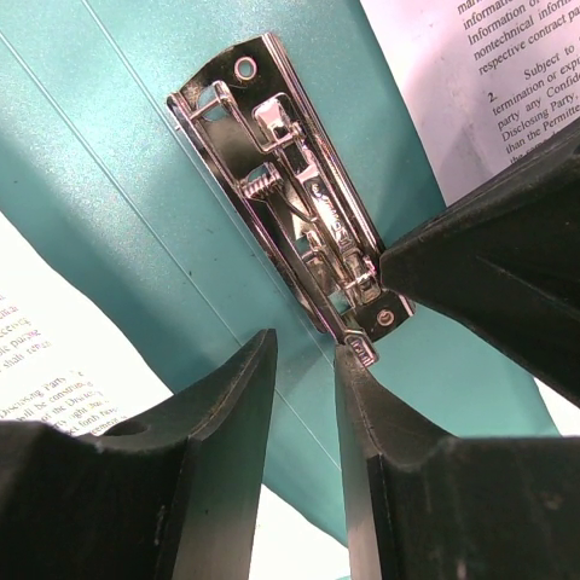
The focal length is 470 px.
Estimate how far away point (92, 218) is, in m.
0.13
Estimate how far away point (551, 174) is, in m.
0.09
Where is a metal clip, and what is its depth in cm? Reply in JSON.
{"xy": [245, 114], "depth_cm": 12.5}
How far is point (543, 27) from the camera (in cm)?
13.3
